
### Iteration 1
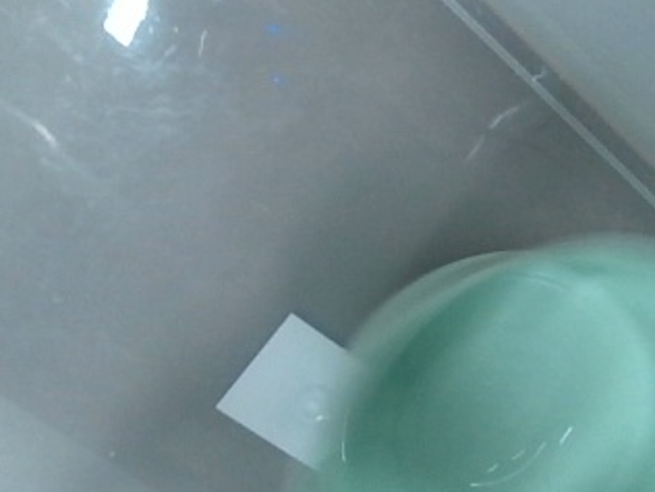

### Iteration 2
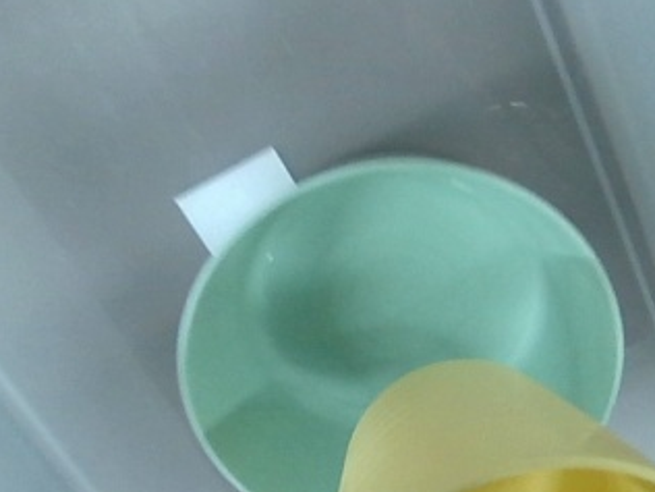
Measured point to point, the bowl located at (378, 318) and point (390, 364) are 16 millimetres apart.
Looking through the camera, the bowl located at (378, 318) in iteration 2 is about 250 millimetres away.
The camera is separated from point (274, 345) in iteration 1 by 208 millimetres.
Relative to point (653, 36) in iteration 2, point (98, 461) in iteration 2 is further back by 62 millimetres.
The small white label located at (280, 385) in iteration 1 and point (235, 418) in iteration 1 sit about 15 millimetres from each other.
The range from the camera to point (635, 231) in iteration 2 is 239 millimetres.
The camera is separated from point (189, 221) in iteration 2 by 239 millimetres.
